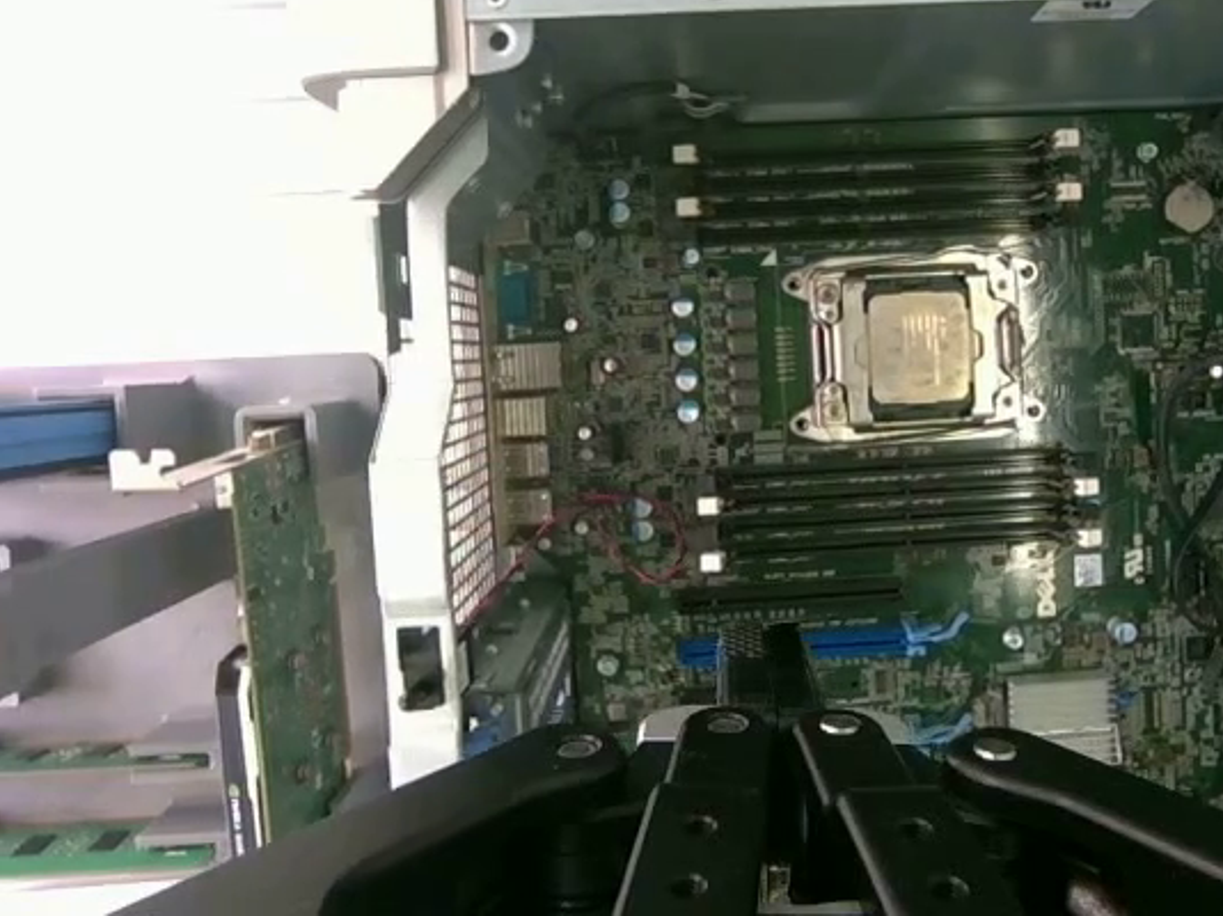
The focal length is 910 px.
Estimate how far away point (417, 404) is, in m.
0.218
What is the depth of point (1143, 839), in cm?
8.4
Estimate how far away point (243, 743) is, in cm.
29.6
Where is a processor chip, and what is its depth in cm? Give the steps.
Location: (921, 353)
Opposite edges: (920, 291), (920, 404)
Apparent size = 404 - 291 = 113 px
Physical size ≈ 4.4 cm
Distance = focal length · physical size / apparent size = 910 · 4.4 / 113 = 35.4 cm
